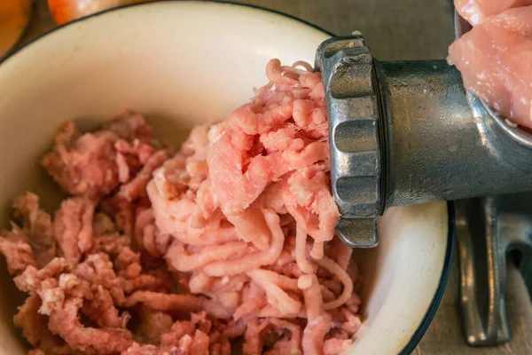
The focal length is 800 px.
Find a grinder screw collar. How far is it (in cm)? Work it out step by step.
Position in the image: (353, 137)
Opposite edges: (344, 37), (363, 247)
Size in the image = sqrt((363 - 344)^2 + (247 - 37)^2) = 211 px
Actual size ≈ 6.9 cm
Distance = focal length * actual size / size in the image = 800 * 6.9 / 211 = 26.2 cm
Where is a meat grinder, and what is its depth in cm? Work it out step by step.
Position in the image: (427, 166)
Opposite edges: (337, 38), (507, 339)
Size in the image = sqrt((507 - 337)^2 + (339 - 38)^2) = 346 px
Actual size ≈ 11.6 cm
Distance = focal length * actual size / size in the image = 800 * 11.6 / 346 = 26.8 cm
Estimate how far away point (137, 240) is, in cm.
35.7
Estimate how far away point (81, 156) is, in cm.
35.7
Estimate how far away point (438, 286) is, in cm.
28.8
